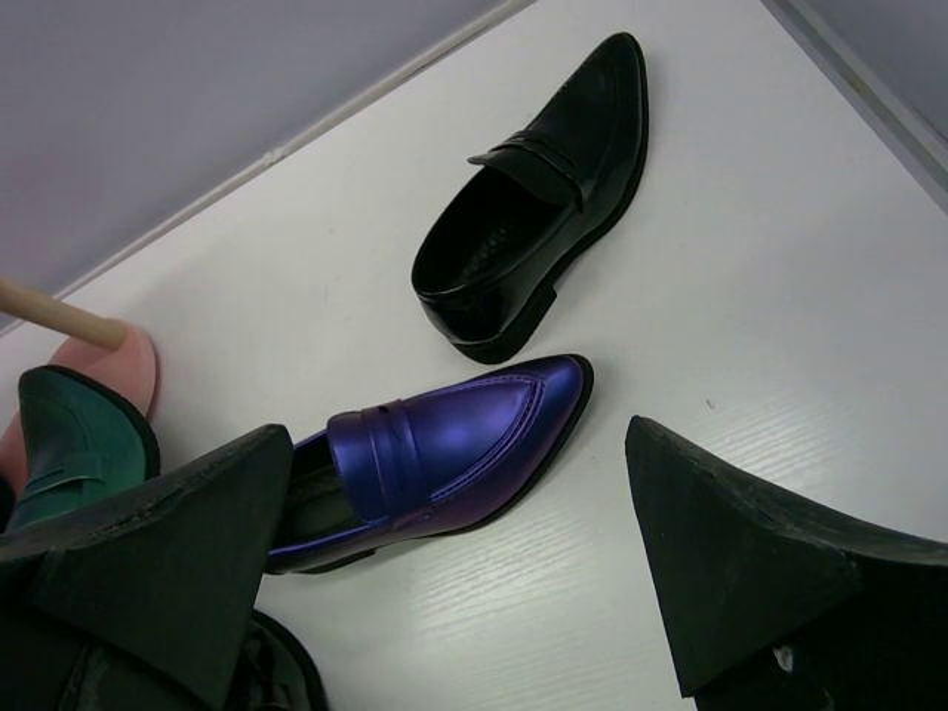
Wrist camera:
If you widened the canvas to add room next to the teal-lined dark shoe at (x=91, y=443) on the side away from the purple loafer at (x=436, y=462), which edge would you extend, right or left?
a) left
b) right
a
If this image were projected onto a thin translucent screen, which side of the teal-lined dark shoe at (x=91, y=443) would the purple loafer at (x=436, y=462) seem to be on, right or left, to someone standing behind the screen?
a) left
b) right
a
